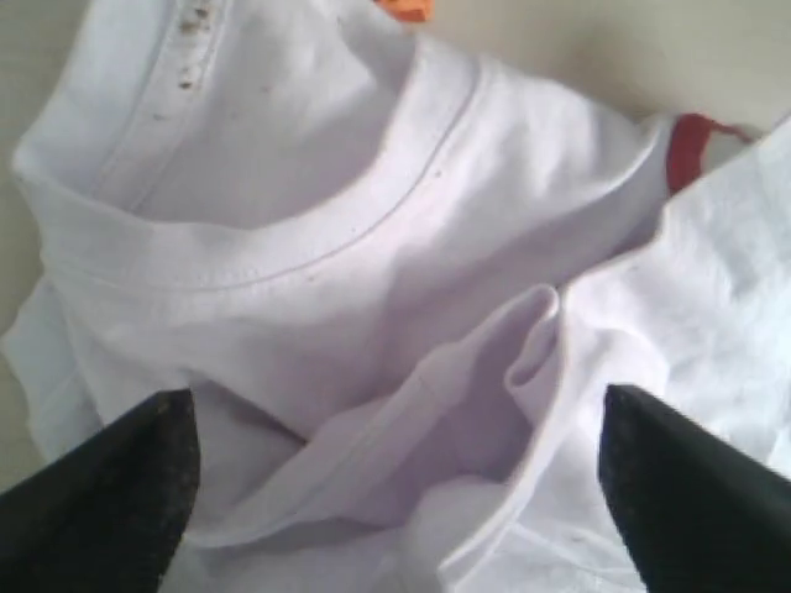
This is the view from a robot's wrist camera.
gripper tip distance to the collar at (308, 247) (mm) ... 46
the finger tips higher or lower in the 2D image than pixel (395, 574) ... higher
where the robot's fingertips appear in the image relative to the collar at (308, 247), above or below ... below
